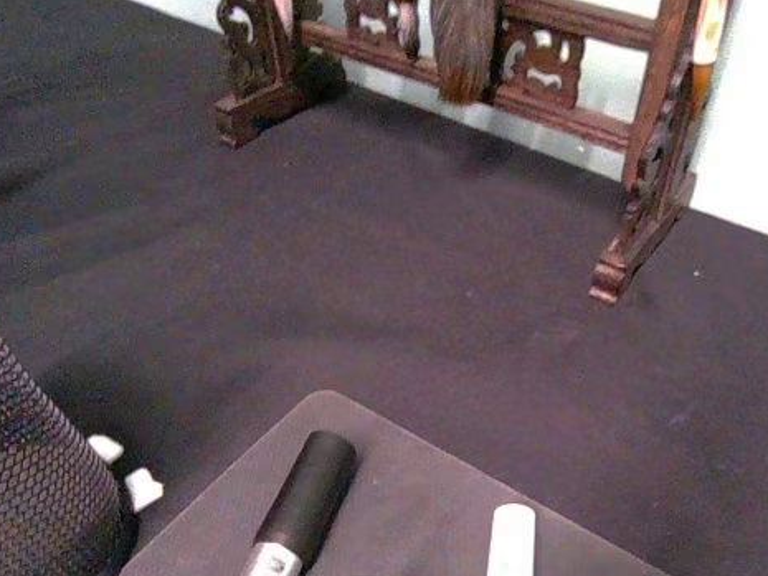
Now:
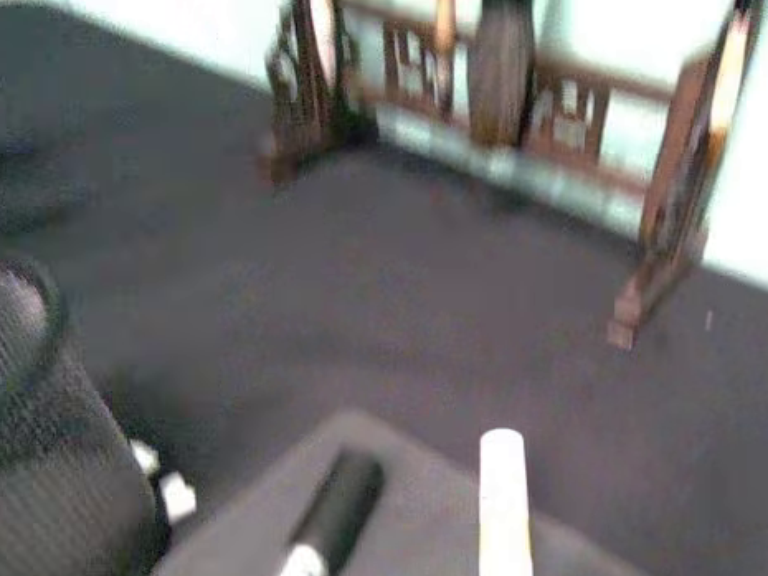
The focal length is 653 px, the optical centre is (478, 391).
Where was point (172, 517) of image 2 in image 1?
[139, 509]
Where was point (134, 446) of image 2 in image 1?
[92, 442]
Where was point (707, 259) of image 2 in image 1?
[695, 206]
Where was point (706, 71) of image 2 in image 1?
[687, 6]
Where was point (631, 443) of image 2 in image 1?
[615, 410]
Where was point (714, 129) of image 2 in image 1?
[698, 67]
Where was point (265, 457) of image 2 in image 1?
[233, 442]
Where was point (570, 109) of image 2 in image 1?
[543, 51]
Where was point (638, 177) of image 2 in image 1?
[618, 123]
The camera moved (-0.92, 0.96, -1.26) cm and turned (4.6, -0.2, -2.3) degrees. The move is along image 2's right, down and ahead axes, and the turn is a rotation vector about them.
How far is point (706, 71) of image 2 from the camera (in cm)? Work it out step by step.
Same point in image 1: (687, 6)
Lens distortion: small
Without the rotation = (687, 6) rotated by (-4.6, 0.2, 2.3) degrees = (694, 81)
Shift in x = 694 - 706 = -12 px
Pixels from centre = 694 - 478 = 216 px
Depth = (focal length * move right - pixels from centre * move ahead) / shift = (653 * (-0.92) - 216 * (-1.26)) / (-12) = (-600.76 - (-272.16)) / (-12) = -328.6 / (-12) = 27.4 cm
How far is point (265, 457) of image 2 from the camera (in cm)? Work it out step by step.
Same point in image 1: (233, 442)
Lens distortion: small
Without the rotation = (233, 442) rotated by (-4.6, 0.2, 2.3) degrees = (230, 485)
Shift in x = 230 - 265 = -35 px
Pixels from centre = 230 - 478 = -248 px
Depth = (focal length * move right - pixels from centre * move ahead) / shift = (653 * (-0.92) - (-248) * (-1.26)) / (-35) = (-600.76 - 312.48) / (-35) = -913.24 / (-35) = 26.1 cm
